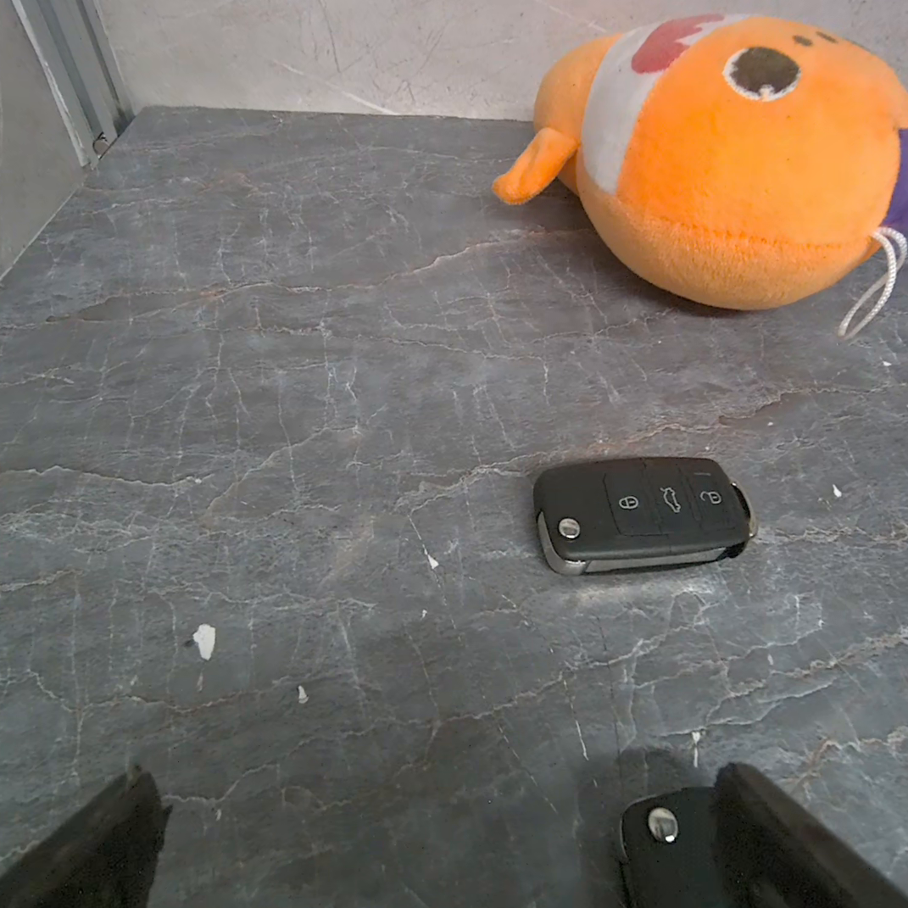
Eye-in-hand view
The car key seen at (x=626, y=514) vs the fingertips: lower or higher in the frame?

In the frame, the car key seen at (x=626, y=514) appears higher than the fingertips.

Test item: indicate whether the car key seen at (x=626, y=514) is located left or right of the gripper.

For the car key seen at (x=626, y=514), it's right.

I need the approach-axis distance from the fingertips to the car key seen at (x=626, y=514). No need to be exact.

Something like 89 mm.

